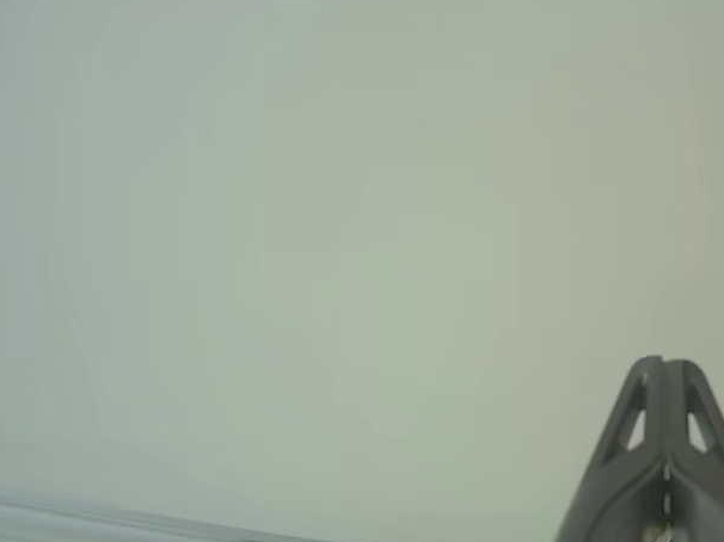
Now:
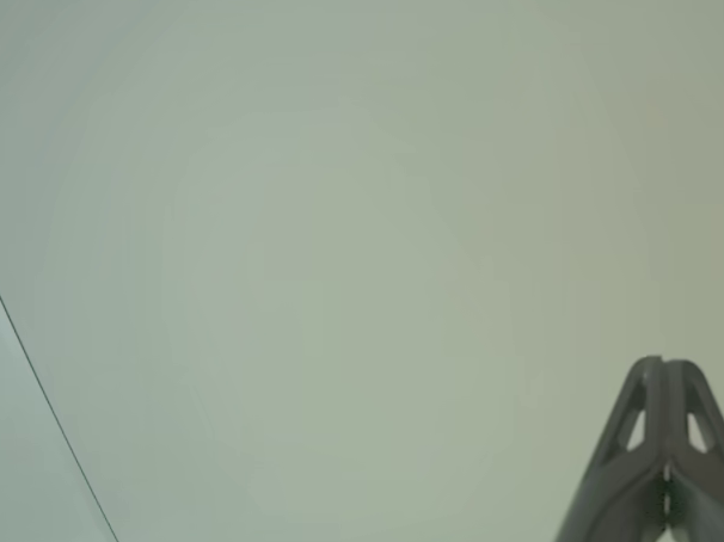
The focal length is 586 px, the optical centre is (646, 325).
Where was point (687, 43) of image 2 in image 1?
[656, 30]
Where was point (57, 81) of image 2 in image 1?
out of view
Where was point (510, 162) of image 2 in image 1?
[447, 87]
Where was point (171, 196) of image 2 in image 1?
[49, 3]
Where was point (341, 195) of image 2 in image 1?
[250, 62]
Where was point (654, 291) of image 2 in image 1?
[558, 260]
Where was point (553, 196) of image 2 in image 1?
[483, 135]
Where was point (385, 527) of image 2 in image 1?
[202, 433]
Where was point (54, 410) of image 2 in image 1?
out of view
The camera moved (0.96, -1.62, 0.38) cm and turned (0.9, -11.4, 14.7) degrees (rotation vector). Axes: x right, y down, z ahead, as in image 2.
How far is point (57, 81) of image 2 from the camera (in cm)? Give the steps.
In image 1: out of view, so can't triangulate
Estimated depth ≈ 58.4 cm
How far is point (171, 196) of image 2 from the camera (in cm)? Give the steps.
In image 1: (49, 3)
Lens distortion: too large to triangulate
Estimated depth ≈ 64.7 cm
